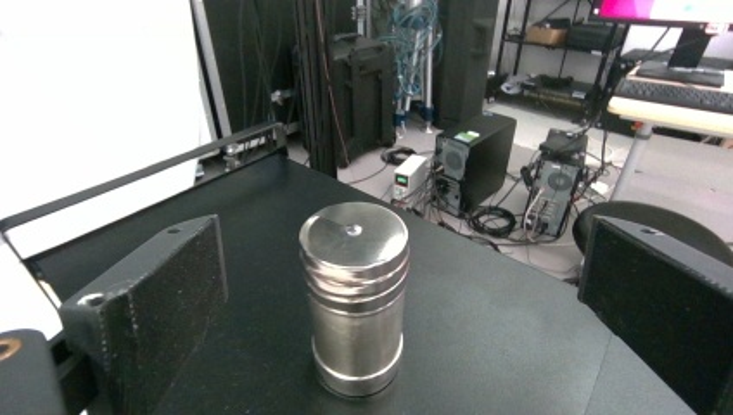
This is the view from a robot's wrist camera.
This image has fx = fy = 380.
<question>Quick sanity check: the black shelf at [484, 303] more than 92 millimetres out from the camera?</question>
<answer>yep</answer>
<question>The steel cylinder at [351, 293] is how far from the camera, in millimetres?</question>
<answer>I'd say 129 millimetres.</answer>
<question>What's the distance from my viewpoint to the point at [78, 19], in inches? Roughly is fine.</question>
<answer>Around 50 inches.</answer>
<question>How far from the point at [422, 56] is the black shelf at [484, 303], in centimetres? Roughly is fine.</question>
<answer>The distance is about 217 centimetres.</answer>
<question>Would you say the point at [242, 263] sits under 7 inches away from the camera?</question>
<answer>nope</answer>
